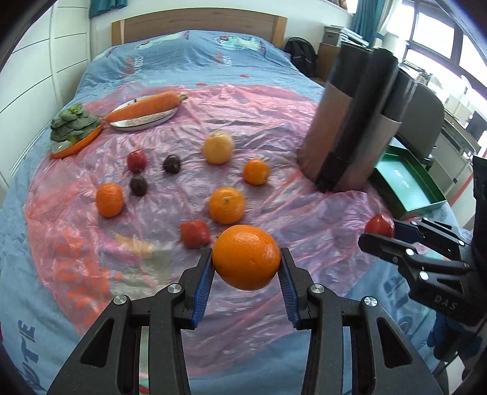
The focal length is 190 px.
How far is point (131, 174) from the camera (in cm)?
25.0
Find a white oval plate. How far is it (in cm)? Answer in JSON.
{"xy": [137, 124], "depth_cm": 33.0}
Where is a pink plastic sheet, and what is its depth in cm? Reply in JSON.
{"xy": [88, 258], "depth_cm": 15.6}
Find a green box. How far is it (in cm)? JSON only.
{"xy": [399, 179], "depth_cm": 34.5}
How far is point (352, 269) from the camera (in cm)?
19.5
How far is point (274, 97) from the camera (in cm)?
50.9
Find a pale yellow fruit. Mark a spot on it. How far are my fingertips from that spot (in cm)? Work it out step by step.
Where the fingertips would meet: at (244, 254), depth ≈ 13.1 cm
Pale yellow fruit: at (218, 145), depth ≈ 26.5 cm
Forward = object depth − fingertip depth = 26.5 − 13.1 = 13.4 cm
Right of the fingertips ≈ -3.7 cm
Down from the fingertips ≈ -12.3 cm
Total distance = √(forward² + right² + down²) = √(13.4² + (-3.7)² + (-12.3)²) = 18.6 cm
